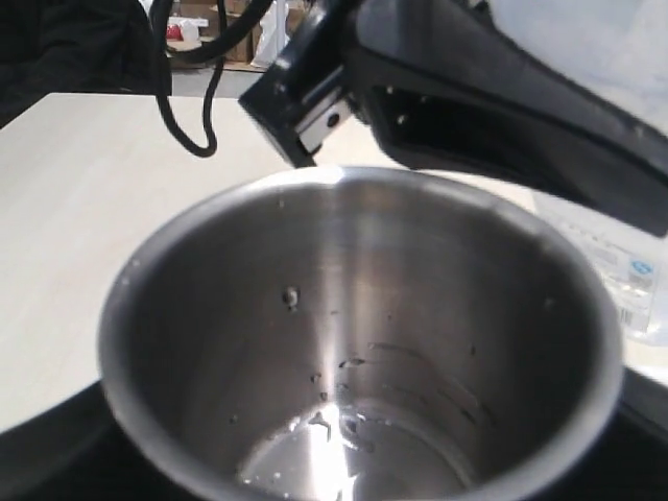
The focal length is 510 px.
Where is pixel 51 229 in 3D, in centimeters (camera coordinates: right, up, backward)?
(-18.7, 0.1, -34.5)

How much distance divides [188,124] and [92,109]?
10.7cm

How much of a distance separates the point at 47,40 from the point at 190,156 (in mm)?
549

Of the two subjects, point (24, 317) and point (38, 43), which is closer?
point (24, 317)

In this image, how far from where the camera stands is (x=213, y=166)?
0.44 m

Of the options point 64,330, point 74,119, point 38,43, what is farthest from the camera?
point 38,43

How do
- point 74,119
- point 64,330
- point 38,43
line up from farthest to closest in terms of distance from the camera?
1. point 38,43
2. point 74,119
3. point 64,330

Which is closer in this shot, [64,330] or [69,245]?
[64,330]

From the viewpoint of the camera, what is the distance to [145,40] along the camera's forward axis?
995mm

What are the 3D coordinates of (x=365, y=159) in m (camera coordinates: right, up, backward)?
(0.030, 0.065, -0.469)

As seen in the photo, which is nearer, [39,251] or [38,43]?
[39,251]

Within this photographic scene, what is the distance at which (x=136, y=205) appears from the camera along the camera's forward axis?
1.238 feet

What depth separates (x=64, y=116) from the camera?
51.2 centimetres

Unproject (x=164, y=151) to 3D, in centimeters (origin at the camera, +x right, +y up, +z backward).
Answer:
(-14.9, 6.9, -45.7)

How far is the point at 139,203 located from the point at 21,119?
212 millimetres

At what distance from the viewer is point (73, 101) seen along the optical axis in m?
0.55

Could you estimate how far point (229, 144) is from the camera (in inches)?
18.94

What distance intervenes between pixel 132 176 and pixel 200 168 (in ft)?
0.18

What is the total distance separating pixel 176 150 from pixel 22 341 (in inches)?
9.36

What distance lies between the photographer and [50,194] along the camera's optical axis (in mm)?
383

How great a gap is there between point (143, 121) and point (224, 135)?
87 mm

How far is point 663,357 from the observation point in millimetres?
276

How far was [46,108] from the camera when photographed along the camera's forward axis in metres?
0.53
